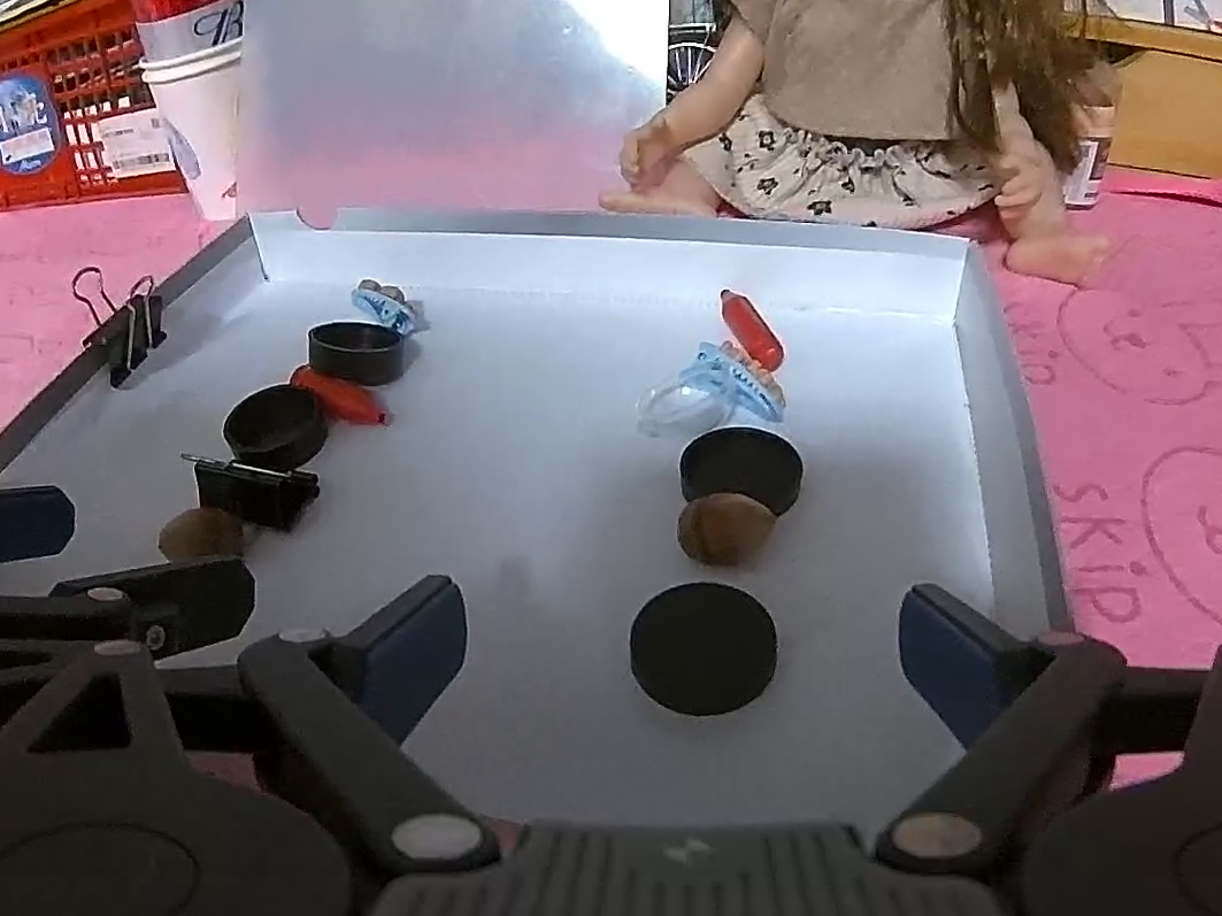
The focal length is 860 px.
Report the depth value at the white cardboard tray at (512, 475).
24.4 centimetres
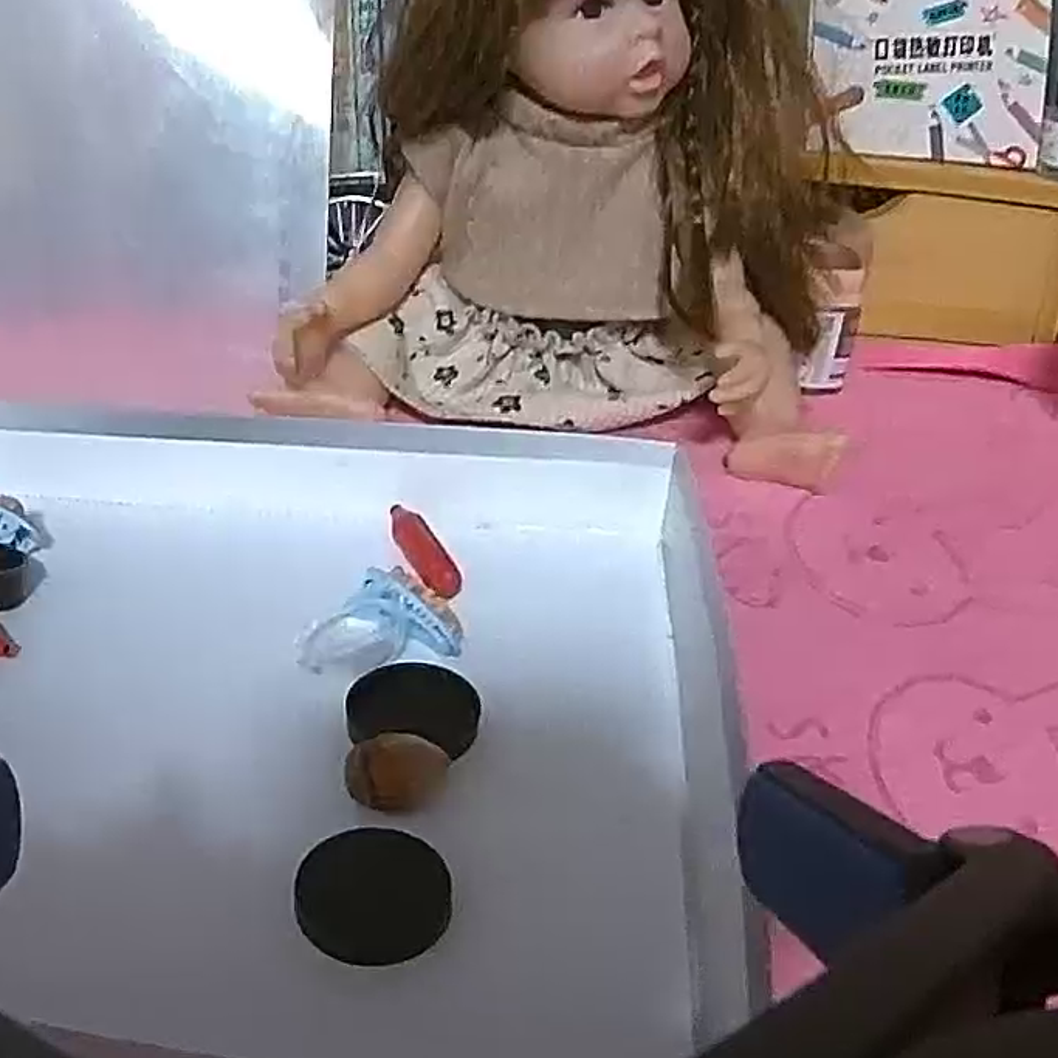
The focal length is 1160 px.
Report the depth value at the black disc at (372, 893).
23.6 centimetres
